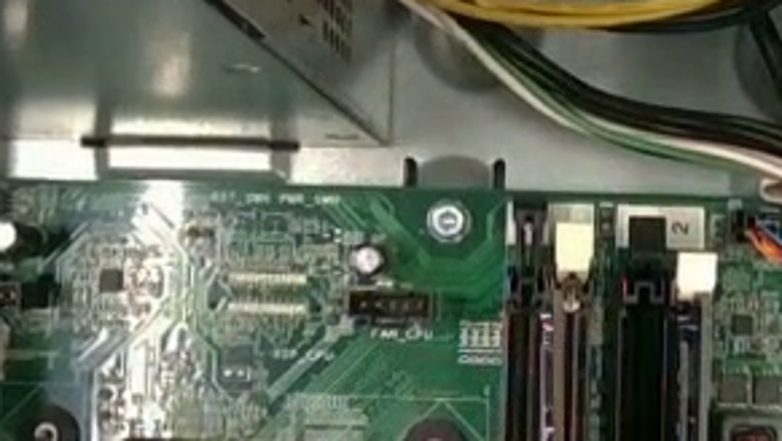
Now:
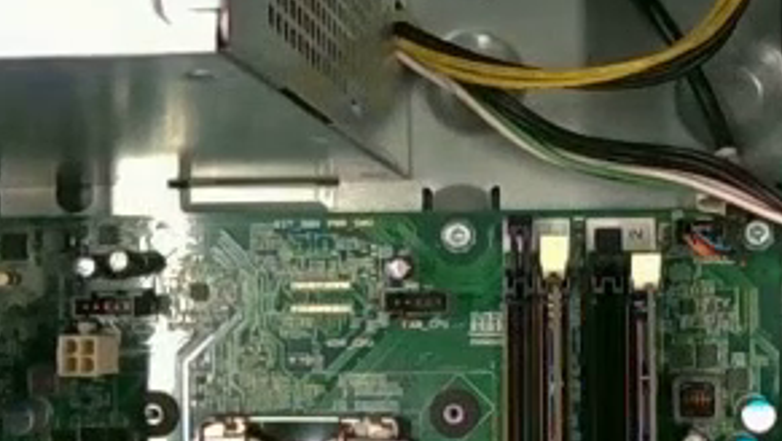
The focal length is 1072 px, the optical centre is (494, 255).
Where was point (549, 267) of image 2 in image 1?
[567, 266]
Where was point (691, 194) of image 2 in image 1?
[755, 178]
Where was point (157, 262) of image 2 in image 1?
[58, 239]
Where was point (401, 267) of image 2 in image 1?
[372, 258]
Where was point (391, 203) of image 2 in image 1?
[364, 175]
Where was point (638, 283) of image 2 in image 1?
[684, 292]
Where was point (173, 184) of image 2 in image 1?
[87, 141]
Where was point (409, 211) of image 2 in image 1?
[387, 186]
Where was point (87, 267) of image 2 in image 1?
out of view
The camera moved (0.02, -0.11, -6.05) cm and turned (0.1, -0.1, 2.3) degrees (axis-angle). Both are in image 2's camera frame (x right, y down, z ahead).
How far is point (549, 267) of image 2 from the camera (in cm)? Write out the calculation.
Same point in image 1: (567, 266)
Lens distortion: small
Without the rotation = (567, 266) rotated by (-0.1, 0.1, -2.3) degrees = (569, 265)
Parallax in x = 569 − 549 = 20 px
Pixels from centre = 569 − 494 = 75 px
Depth = (focal length × move right − pixels from centre × move ahead) ÷ parallax = (1072 × 0.02 − 75 × (-6.05)) ÷ 20 = (21.44 − (-453.75)) ÷ 20 = 475.19 ÷ 20 = 23.8 cm
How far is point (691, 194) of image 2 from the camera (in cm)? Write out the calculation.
Same point in image 1: (755, 178)
Lens distortion: small
Without the rotation = (755, 178) rotated by (-0.1, 0.1, -2.3) degrees = (754, 169)
Parallax in x = 754 − 691 = 63 px
Pixels from centre = 754 − 494 = 260 px
Depth = (focal length × move right − pixels from centre × move ahead) ÷ parallax = (1072 × 0.02 − 260 × (-6.05)) ÷ 63 = (21.44 − (-1573)) ÷ 63 = 1594.44 ÷ 63 = 25.3 cm
